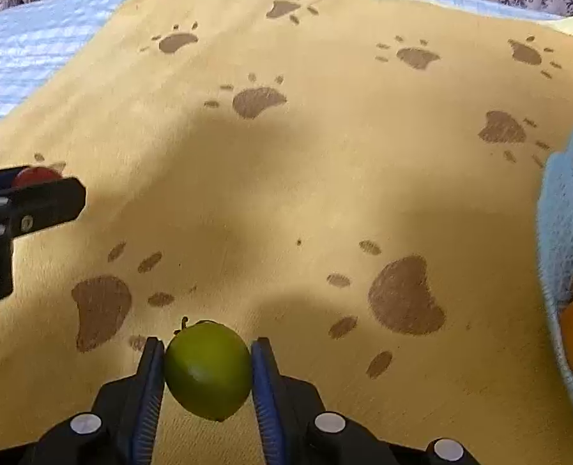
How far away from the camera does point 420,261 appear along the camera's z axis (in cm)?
19.5

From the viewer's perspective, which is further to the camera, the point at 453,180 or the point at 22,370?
the point at 453,180

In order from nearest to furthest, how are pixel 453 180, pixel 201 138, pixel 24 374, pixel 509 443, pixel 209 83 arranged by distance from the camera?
pixel 509 443, pixel 24 374, pixel 453 180, pixel 201 138, pixel 209 83

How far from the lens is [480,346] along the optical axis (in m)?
0.163

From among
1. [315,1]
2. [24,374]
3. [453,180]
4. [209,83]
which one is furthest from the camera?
[315,1]

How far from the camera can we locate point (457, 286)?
0.602 feet

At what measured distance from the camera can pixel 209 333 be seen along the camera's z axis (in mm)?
113

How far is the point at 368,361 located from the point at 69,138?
0.267m

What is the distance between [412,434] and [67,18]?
64.2cm

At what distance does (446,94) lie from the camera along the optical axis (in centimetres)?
28.3

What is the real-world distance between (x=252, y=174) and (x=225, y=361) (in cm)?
15.1

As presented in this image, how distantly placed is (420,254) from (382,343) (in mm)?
54

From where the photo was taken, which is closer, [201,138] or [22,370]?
[22,370]

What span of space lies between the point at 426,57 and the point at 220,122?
0.203m

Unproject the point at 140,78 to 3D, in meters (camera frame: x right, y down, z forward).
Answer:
(-0.126, -0.142, 0.320)

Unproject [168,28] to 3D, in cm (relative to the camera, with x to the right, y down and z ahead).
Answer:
(-12.3, -23.5, 38.8)

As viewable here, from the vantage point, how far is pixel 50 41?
0.429 m

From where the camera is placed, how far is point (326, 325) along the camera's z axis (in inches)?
7.06

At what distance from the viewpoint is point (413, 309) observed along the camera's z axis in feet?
0.587

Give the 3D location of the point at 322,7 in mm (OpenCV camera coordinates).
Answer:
(51, -243, 378)

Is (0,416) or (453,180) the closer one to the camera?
(0,416)

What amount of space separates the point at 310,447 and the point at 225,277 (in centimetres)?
13.1

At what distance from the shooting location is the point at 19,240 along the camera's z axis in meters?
0.213
